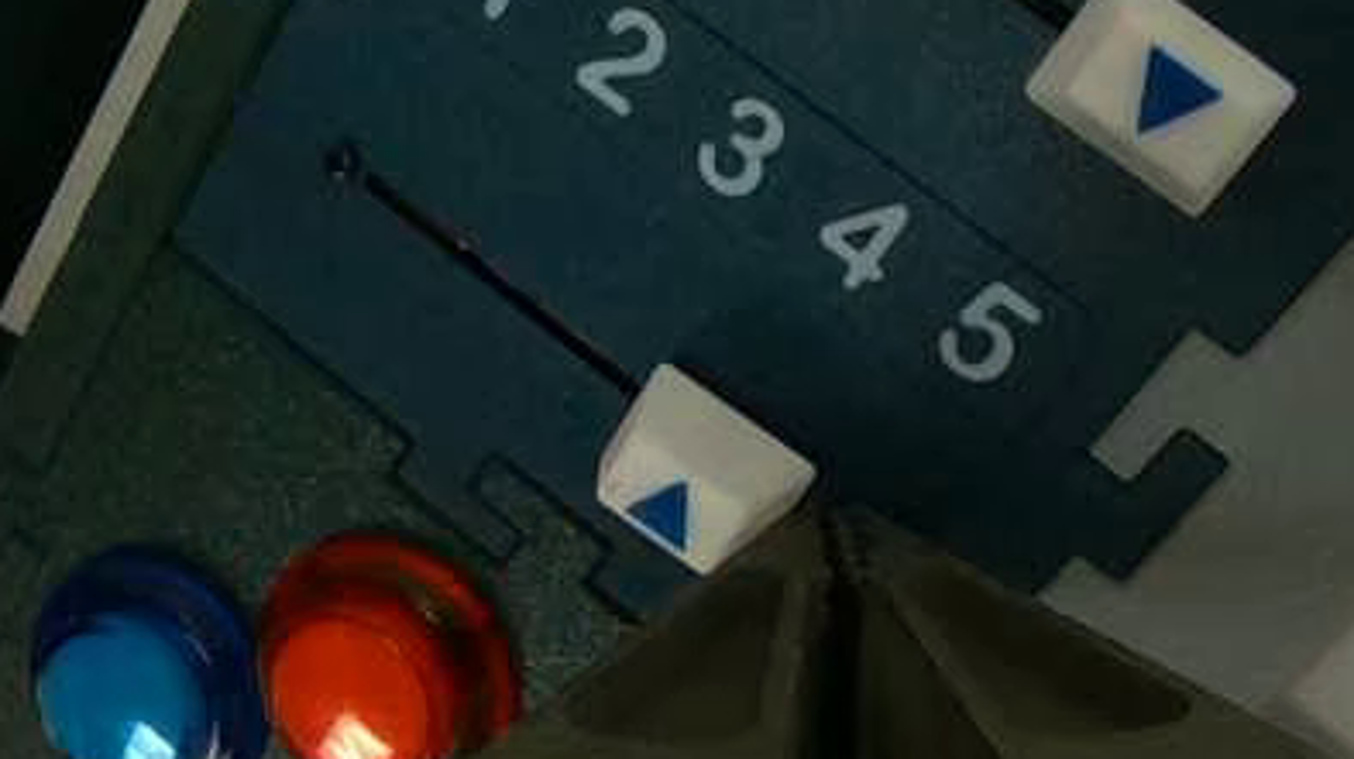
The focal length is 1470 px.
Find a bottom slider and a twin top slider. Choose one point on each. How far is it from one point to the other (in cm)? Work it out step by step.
Bottom slider: at (699, 465), depth ≈ 14.2 cm
Twin top slider: at (1159, 94), depth ≈ 11.8 cm
Difference in the image plane ≈ 5.0 cm
Depth difference = 14.2 - 11.8 = 2.4 cm
Distance = √(difference in the image plane² + depth difference²) = √(5.0² + 2.4²) = 5.5 cm
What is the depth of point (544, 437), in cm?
15.8
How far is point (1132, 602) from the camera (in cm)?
14.4
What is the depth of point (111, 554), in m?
0.177
